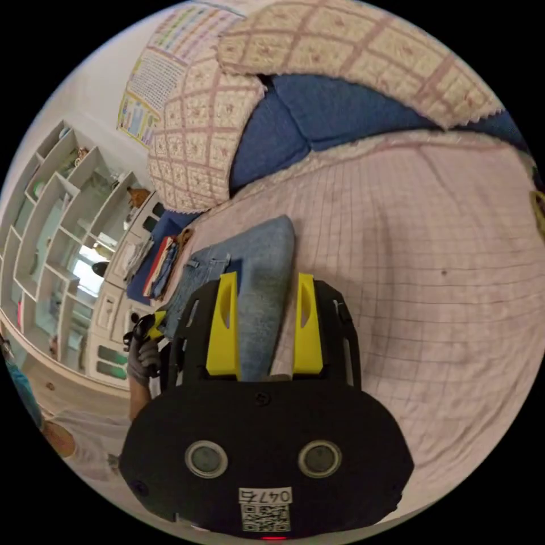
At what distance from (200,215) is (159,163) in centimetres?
39.1

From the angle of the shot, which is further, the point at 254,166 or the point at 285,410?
the point at 254,166

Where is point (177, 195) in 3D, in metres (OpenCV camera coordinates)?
(-0.548, -0.457, 0.725)

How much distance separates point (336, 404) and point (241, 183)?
0.700m

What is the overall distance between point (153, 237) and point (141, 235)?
0.498 metres

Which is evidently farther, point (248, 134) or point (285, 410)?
point (248, 134)

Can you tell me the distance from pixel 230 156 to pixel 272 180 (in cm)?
18.5

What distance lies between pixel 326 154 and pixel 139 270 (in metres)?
1.225

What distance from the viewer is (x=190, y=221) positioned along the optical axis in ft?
2.988

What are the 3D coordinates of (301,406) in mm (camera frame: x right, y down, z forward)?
(9, 43, 42)

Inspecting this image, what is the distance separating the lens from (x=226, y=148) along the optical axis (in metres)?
0.434

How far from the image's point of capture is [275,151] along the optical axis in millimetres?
429

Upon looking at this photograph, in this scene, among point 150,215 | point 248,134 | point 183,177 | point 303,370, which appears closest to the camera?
point 303,370

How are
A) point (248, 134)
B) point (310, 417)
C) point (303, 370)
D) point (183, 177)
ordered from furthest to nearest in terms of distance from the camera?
point (183, 177) → point (248, 134) → point (303, 370) → point (310, 417)

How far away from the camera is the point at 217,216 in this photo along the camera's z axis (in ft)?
2.092

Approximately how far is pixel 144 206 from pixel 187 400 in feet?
6.149

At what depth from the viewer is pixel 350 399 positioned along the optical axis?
0.043 meters

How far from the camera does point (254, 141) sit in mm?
408

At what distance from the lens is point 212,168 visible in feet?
1.701

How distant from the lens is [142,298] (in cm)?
87.5

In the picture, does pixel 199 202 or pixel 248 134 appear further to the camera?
pixel 199 202

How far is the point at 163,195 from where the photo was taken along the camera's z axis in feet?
2.586

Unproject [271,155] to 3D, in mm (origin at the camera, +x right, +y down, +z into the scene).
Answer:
(-13, -408, 441)
